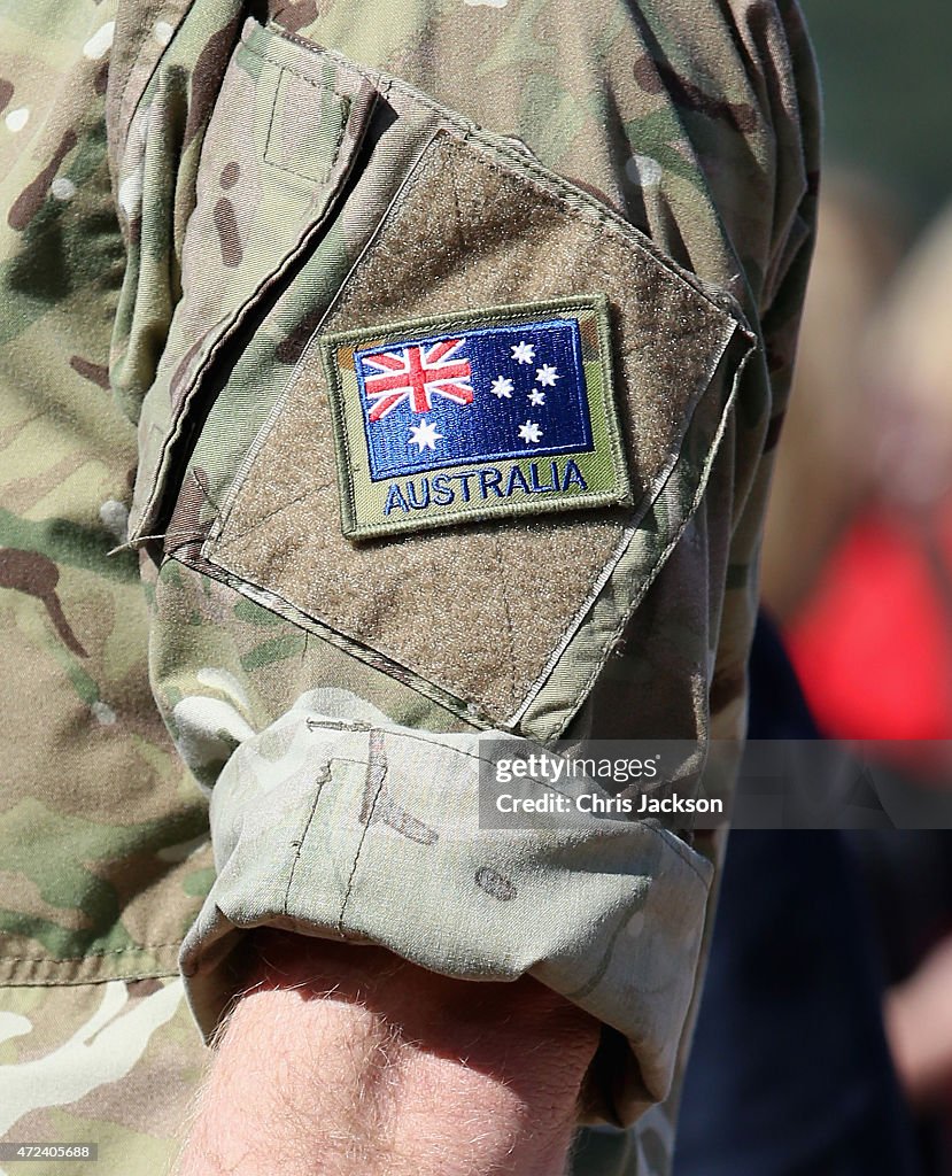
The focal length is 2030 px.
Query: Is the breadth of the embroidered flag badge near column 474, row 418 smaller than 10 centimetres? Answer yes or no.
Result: yes
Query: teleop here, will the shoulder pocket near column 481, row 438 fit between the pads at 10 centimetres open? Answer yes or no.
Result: no
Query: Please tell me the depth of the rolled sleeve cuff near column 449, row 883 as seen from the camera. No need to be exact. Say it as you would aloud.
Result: fifty centimetres
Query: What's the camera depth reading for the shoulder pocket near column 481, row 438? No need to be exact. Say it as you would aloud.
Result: fifty-one centimetres
